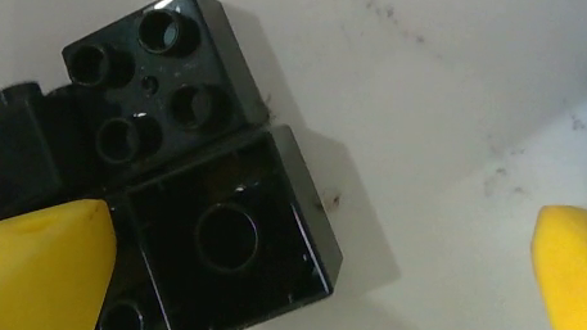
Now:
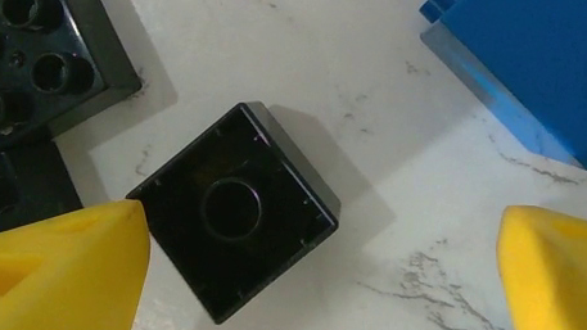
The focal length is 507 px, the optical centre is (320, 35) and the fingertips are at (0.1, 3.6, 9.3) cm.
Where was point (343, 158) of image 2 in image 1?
[491, 219]
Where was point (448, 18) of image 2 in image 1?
out of view
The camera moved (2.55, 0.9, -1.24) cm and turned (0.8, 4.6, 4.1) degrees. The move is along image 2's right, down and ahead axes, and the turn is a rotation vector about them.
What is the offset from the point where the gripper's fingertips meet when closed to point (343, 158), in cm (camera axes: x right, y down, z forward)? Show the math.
In image 1: (491, 219)
Lens distortion: small
With the camera's turn undone = (491, 219) rotated by (-0.8, -4.6, -4.1) degrees = (460, 211)
Disparity in x = 460 − 343 = 117 px
Pixels from centre = 460 − 320 = 140 px
Depth = (focal length × move right − pixels from centre × move ahead) / disparity = (507 × 2.55 − 140 × (-1.24)) / 117 = (1292.85 − (-173.6)) / 117 = 1466.45 / 117 = 12.5 cm
Right of the camera = (x − centre x) × depth / focal length = (343 − 320) × 12.5 / 507 = 0.6 cm
Down from the camera = (y − centre y) × depth / focal length = (158 − 35) × 12.5 / 507 = 3.0 cm
Offset = (right, down, depth) − fingertips = (0.6, 3.0, 12.5) − (0.1, 3.6, 9.3) = (0.5, -0.6, 3.2) cm
Between the fingers? no
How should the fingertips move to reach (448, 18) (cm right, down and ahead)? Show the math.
In image 1: out of view, so can't triangulate
Estimated depth ≈ 9.4 cm
Right of the camera = (x − centre x) × depth / focal length = (448 − 320) × 9.4 / 507 = 2.4 cm
Down from the camera = (y − centre y) × depth / focal length = (18 − 35) × 9.4 / 507 = -0.3 cm
Offset = (right, down, depth) − fingertips = (2.4, -0.3, 9.4) − (0.1, 3.6, 9.3) = (2.3, -3.9, 0.1) cm
Between the fingers? no
